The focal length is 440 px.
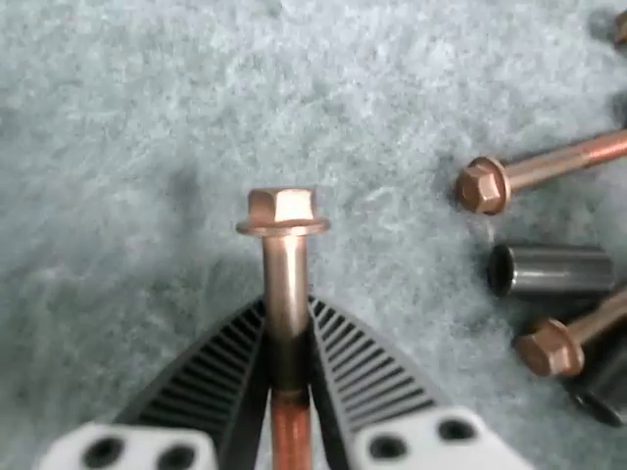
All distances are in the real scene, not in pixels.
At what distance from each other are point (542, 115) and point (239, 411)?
0.16 meters

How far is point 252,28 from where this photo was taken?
17.1 cm

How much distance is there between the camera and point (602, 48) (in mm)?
186

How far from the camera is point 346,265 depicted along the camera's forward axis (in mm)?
150

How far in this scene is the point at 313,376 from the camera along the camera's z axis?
11.0 centimetres

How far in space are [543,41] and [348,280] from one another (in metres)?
0.13

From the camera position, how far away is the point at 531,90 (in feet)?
0.58

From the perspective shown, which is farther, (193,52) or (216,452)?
(193,52)

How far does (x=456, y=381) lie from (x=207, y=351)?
0.09m

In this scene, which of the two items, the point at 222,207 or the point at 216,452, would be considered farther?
the point at 222,207

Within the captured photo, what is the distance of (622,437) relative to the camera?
0.476 ft

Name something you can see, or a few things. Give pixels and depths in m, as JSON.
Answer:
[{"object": "black sleeve", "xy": [554, 271], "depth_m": 0.144}, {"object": "copper bolt", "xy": [282, 225], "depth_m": 0.104}]

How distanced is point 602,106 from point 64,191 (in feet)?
0.67

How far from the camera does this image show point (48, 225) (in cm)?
14.3

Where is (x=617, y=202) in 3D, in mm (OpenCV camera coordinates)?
(115, -13, 167)

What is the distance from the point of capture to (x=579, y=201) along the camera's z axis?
16.6cm

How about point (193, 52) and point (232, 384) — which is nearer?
point (232, 384)

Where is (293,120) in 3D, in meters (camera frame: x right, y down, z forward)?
(-0.008, -0.042, 0.162)
